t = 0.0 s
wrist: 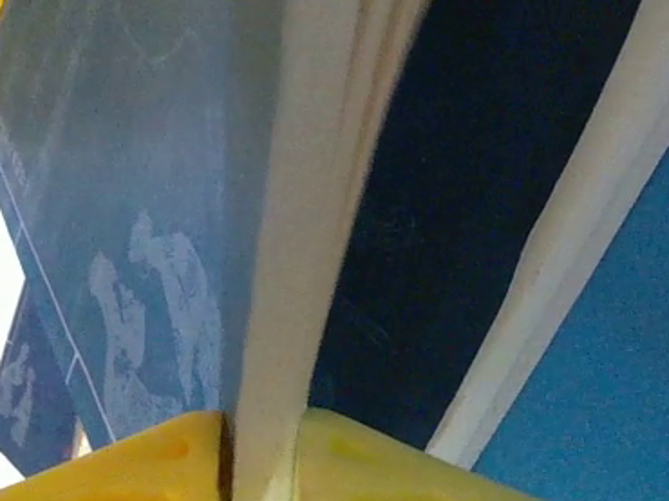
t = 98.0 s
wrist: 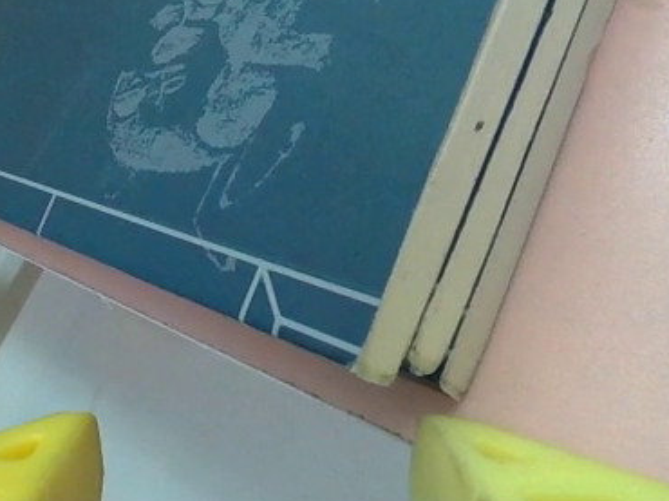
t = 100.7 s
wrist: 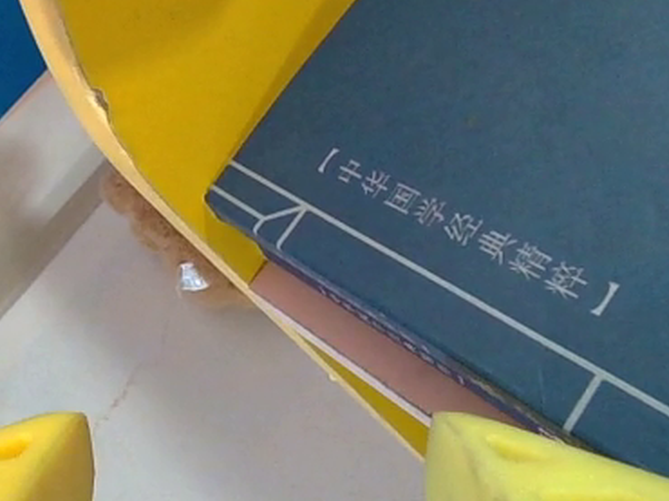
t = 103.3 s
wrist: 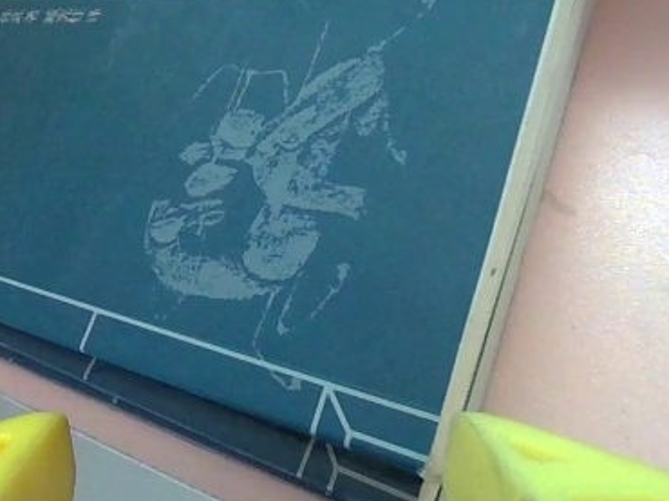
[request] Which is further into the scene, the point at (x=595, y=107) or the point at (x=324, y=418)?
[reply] the point at (x=595, y=107)
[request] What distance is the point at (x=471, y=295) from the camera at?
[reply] ~4.2 inches
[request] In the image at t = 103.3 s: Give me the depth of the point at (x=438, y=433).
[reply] ~3.9 inches
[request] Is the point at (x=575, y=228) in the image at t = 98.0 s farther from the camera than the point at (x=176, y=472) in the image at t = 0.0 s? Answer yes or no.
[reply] yes
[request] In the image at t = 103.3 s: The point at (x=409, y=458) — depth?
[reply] ~4.0 inches
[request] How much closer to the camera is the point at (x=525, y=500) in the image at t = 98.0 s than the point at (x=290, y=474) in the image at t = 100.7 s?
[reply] 19.0 inches
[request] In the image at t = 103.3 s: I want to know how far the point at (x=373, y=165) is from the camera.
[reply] ~4.7 inches
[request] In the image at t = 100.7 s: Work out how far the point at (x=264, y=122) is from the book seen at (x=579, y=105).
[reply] ~2.0 inches
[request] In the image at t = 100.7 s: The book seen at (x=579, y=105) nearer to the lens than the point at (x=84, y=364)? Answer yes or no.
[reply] yes
